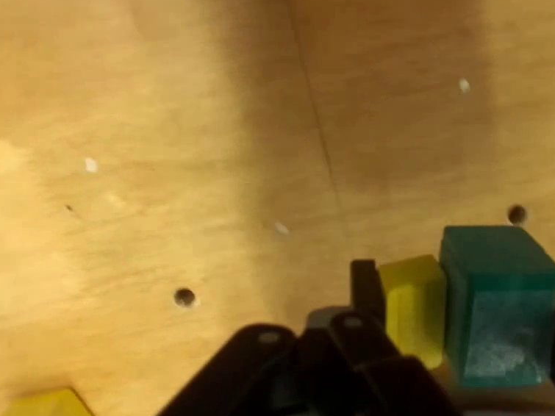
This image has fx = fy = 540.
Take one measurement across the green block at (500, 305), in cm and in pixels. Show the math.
True span ≈ 4.6 cm
Edges: (500, 226), (502, 387)
Span in the image = √((502 − 500)² + (387 − 226)²) = 161 px
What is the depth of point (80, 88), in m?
0.22
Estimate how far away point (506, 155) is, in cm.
24.6
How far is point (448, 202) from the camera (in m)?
0.25
